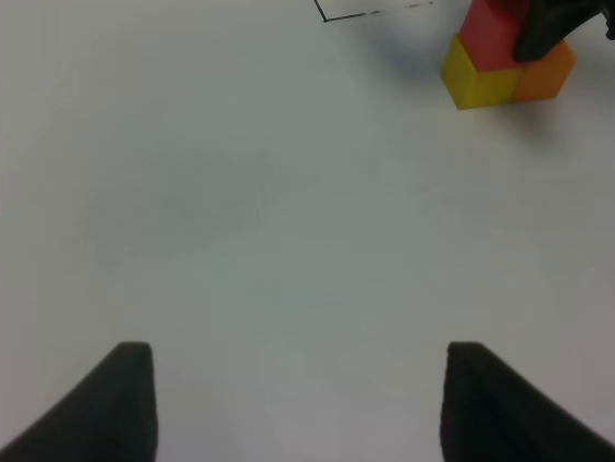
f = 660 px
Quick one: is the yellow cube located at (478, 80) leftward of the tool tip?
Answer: Nope.
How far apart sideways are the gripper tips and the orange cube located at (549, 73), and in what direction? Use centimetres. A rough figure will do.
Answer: 18 centimetres to the right.
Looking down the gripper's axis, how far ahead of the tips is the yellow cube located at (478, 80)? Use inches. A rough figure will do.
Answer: 14 inches.
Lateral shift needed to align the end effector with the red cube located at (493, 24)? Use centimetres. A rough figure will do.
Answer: 13 centimetres to the right.
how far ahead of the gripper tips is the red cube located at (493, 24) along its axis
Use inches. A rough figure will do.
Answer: 13 inches.
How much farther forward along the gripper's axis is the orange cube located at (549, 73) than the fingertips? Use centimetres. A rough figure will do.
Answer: 36 centimetres.
